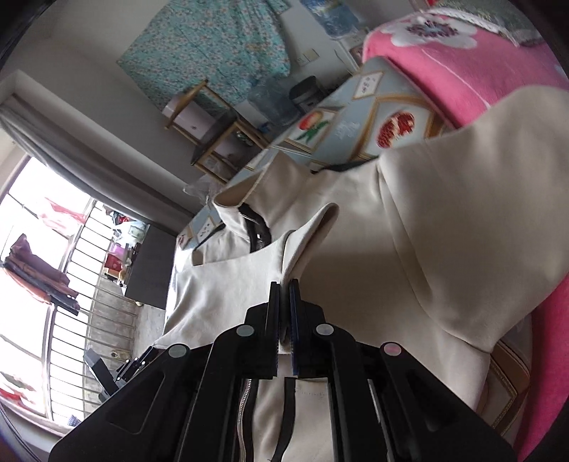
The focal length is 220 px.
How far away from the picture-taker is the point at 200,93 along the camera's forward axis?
1428mm

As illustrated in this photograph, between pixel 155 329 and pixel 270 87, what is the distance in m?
2.175

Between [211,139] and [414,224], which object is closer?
[414,224]

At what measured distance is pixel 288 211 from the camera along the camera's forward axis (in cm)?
30.6

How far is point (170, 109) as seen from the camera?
4.458 ft

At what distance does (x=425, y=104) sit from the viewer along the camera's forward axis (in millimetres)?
199

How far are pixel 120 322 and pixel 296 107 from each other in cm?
273.5

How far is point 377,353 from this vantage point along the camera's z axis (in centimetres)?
6.7

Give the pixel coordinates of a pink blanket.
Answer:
[462,64]

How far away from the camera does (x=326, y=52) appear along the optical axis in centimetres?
119.9

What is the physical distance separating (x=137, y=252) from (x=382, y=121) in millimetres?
1595

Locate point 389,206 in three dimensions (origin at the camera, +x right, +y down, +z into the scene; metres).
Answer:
(0.101, -0.028, 0.188)

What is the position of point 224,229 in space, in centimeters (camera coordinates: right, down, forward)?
(-11.2, -1.3, 41.8)

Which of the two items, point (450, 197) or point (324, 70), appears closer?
point (450, 197)

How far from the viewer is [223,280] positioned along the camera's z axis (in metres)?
0.343

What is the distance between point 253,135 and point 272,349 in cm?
131.0

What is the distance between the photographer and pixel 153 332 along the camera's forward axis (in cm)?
155.5

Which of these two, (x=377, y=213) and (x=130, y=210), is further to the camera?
(x=130, y=210)

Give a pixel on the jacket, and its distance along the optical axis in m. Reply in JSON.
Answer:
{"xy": [409, 249], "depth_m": 0.161}
